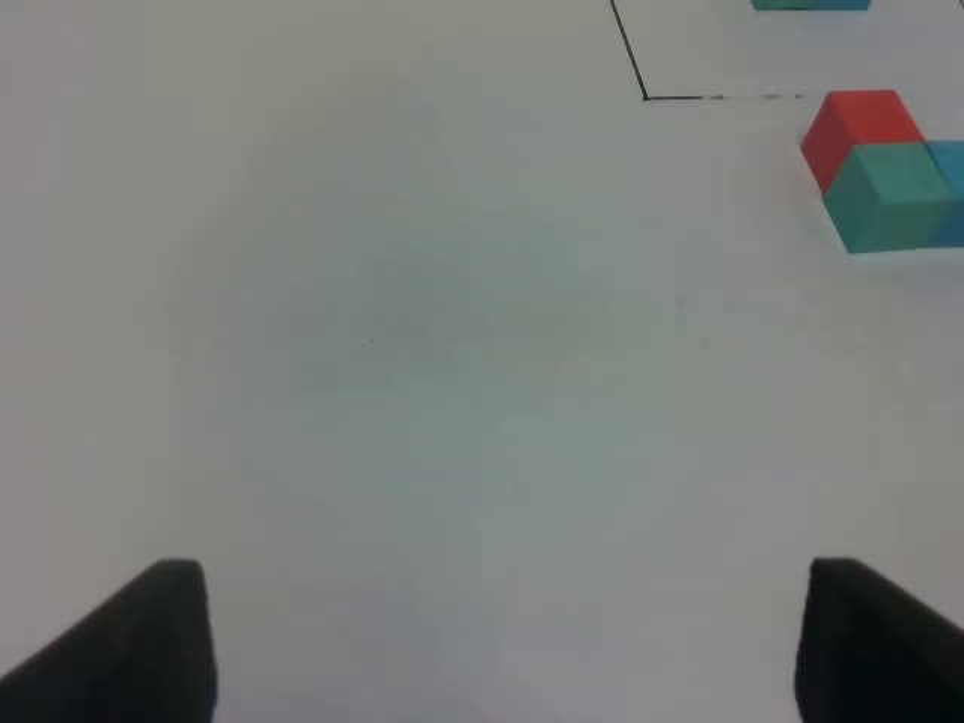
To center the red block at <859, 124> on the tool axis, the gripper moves 19.2 centimetres right and 0.4 centimetres up.
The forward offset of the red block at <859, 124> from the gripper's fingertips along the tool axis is 39.0 centimetres.
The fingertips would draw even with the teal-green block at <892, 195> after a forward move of 35.1 centimetres.
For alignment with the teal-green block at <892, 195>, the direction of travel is right.
